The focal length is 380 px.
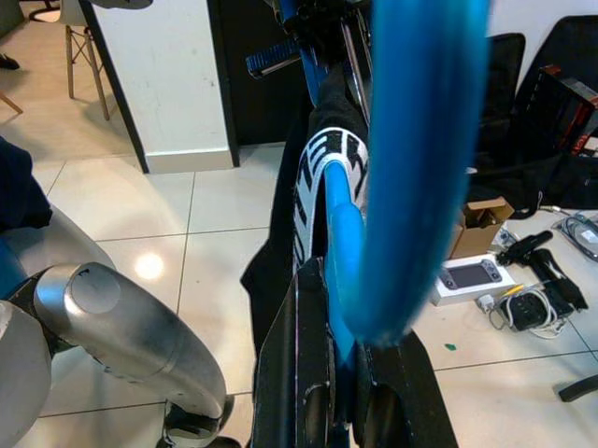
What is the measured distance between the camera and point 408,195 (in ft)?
0.216

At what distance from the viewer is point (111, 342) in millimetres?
368

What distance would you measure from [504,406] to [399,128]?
3.416 ft

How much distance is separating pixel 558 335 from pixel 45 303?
1141 mm

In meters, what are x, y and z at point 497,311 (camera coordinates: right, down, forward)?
(0.546, 0.256, 1.037)

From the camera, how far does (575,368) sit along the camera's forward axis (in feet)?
3.058

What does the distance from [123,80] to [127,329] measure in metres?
1.129

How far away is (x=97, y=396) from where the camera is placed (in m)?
0.905

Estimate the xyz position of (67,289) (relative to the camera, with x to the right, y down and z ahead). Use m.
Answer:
(-0.214, 0.065, 0.345)

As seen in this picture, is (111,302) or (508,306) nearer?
(111,302)

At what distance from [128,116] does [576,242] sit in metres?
1.557

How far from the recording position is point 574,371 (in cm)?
92.6

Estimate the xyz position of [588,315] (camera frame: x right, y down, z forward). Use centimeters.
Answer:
(78.3, 26.2, 102.0)

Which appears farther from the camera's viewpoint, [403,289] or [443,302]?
[443,302]

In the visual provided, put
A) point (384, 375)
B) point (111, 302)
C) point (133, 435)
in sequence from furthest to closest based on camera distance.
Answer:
1. point (133, 435)
2. point (111, 302)
3. point (384, 375)

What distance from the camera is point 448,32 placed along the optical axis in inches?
2.38

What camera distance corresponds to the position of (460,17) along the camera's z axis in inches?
2.36

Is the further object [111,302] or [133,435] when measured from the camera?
[133,435]

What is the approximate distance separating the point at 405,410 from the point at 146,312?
395 millimetres

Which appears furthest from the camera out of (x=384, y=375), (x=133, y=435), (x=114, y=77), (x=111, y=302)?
(x=114, y=77)

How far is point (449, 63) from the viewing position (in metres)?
0.061

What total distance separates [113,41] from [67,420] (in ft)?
3.506

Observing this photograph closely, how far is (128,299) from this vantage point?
39.0cm
